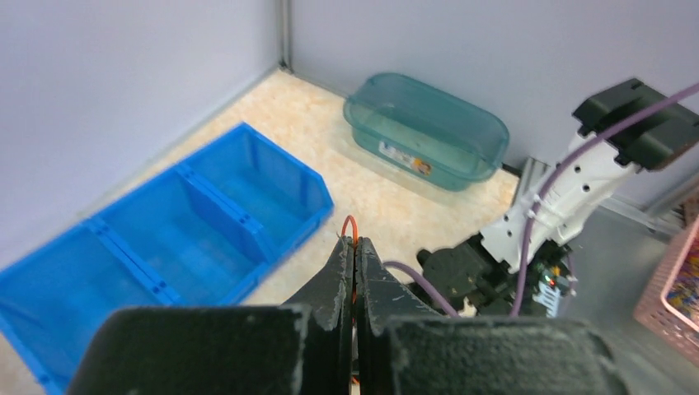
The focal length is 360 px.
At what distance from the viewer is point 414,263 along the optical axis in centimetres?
68.2

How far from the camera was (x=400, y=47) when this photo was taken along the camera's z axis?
2.832 ft

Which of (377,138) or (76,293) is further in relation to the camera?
(377,138)

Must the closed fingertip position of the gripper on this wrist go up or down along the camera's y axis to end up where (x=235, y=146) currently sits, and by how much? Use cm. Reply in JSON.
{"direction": "up", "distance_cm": 12.0}

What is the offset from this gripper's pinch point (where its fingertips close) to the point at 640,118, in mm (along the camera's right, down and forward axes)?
(269, -94, 183)

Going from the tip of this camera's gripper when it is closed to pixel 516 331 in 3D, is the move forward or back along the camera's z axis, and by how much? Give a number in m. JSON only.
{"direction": "back", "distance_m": 0.117}

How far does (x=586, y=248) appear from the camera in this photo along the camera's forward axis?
0.752m

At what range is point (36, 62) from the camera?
0.505 meters

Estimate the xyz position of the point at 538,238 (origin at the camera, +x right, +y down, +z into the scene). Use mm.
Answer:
(210, 47, 406)

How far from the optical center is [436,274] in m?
0.388

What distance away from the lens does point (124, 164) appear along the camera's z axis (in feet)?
2.357

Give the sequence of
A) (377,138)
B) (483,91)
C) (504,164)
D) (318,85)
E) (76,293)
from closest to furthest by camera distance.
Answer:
(76,293) → (377,138) → (483,91) → (504,164) → (318,85)

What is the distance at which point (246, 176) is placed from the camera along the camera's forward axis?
2.468 ft

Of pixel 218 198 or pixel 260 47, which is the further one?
pixel 260 47

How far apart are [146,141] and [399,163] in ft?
1.787

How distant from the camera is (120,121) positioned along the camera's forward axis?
668mm

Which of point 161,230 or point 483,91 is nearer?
point 161,230

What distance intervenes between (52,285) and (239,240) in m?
0.275

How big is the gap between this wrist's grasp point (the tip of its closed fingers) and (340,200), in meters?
0.601

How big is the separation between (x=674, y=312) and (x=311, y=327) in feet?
2.562

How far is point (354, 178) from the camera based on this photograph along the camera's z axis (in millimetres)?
790

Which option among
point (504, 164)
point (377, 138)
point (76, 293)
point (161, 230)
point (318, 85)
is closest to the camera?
point (76, 293)

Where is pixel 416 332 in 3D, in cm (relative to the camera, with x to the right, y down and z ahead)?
(0.6, 1.2, 3.2)

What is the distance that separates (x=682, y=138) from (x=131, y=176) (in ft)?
2.857

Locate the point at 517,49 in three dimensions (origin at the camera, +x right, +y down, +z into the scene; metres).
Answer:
(0.339, -0.310, 0.740)

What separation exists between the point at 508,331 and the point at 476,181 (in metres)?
0.750

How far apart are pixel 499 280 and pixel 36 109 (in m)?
0.697
